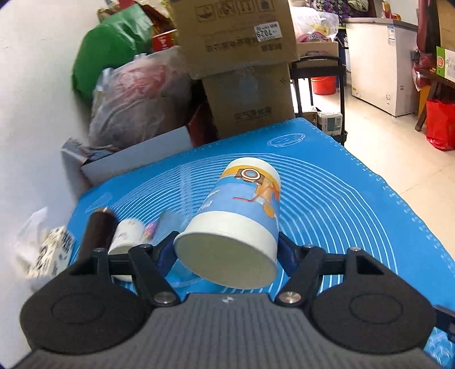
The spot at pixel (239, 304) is 6.8 inches above the table.
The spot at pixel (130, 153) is 2.0 inches above the table.
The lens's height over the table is 9.3 inches.
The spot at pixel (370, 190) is 0.0 inches above the table.
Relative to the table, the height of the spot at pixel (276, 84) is 3.8 inches.
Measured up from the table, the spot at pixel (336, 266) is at 5.6 inches.
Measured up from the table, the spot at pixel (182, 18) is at 12.8 inches.
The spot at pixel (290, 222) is 0.0 inches above the table.
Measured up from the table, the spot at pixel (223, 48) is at 9.0 inches.
